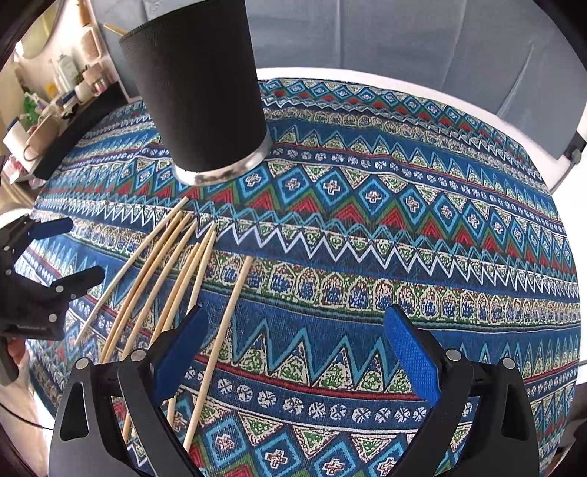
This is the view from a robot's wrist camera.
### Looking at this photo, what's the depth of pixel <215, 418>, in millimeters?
The camera is 108 mm from pixel <215, 418>.

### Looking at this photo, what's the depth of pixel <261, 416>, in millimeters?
The camera is 109 mm from pixel <261, 416>.

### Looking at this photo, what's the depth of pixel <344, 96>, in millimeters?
The camera is 286 mm from pixel <344, 96>.

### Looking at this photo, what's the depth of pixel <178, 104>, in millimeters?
The camera is 137 mm from pixel <178, 104>.

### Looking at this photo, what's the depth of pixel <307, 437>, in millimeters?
The camera is 101 mm from pixel <307, 437>.

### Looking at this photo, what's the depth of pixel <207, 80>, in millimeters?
The camera is 127 mm from pixel <207, 80>.

